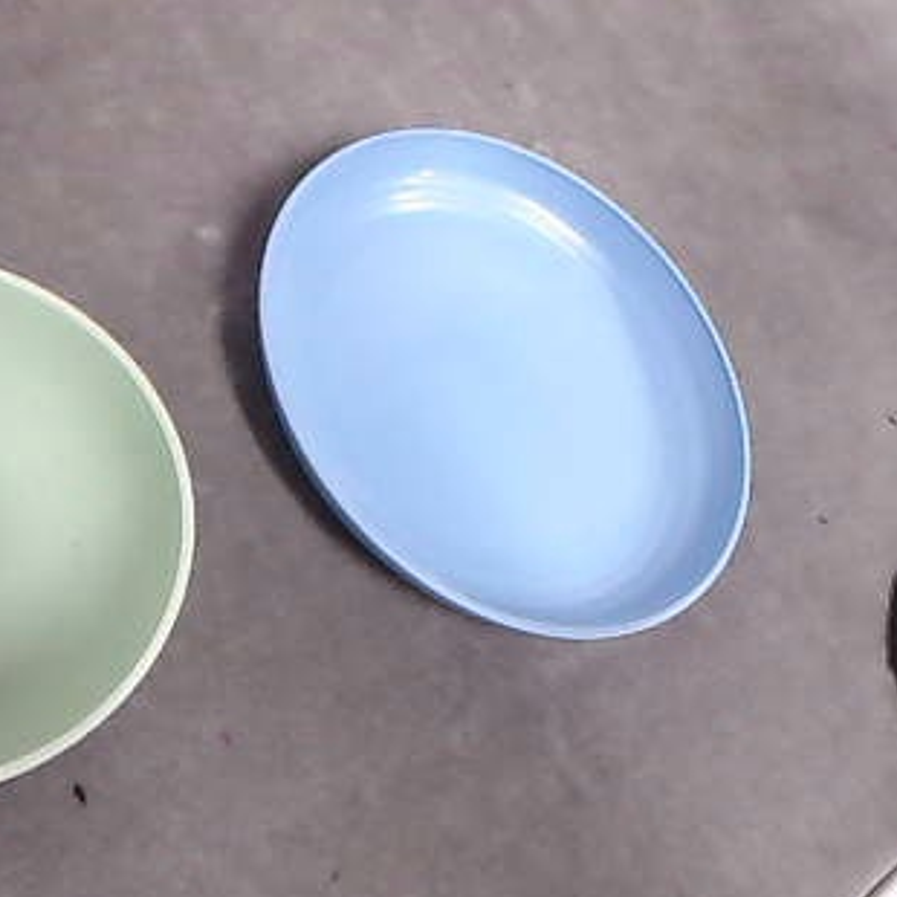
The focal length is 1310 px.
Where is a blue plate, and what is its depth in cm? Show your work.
Location: (507, 392)
Edges: (319, 169), (689, 601)
Apparent size = √((689 − 319)² + (601 − 169)²) = 569 px
Real size ≈ 19.7 cm
Distance = focal length × real size ÷ apparent size = 1310 × 19.7 ÷ 569 = 45.4 cm
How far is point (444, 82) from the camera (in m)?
0.56
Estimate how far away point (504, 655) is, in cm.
42.7
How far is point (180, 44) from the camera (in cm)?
50.0
